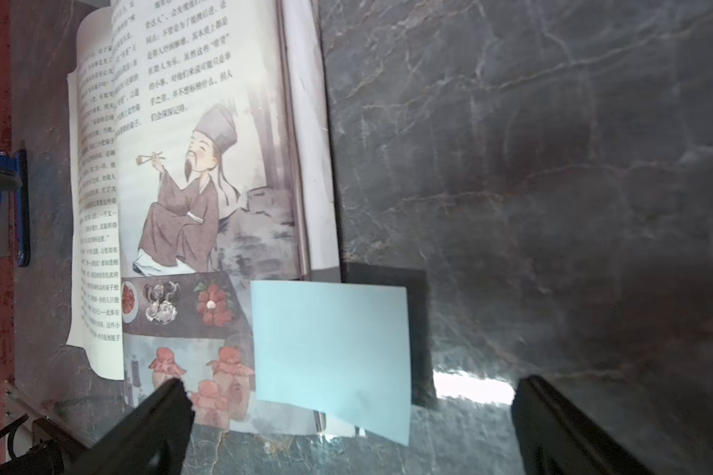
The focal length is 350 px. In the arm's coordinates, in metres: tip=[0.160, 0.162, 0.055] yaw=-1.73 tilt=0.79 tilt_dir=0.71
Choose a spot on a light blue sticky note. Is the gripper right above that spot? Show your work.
Light blue sticky note: pixel (331, 338)
Where the gripper would land: (432, 342)
Gap right in the picture ≈ -0.044 m
Gap up in the picture ≈ -0.006 m
Picture right, in the arm's axes = (cos(yaw), sin(yaw)) = (cos(-1.73), sin(-1.73)) = (-0.159, -0.987)
Picture up, in the arm's axes = (-sin(yaw), cos(yaw)) = (0.987, -0.159)
Move = gap right × picture right + gap up × picture up = -0.044 × (-0.159, -0.987) + (-0.006) × (0.987, -0.159) = (0.001, 0.044) m
Target = tip + move = (0.160, 0.162) + (0.001, 0.044) = (0.161, 0.206) m
Distance to move = √(0.001² + 0.044²) = 0.044 m
Lined up (within 0.02 m)? 0.044 ≥ 0.02, so no
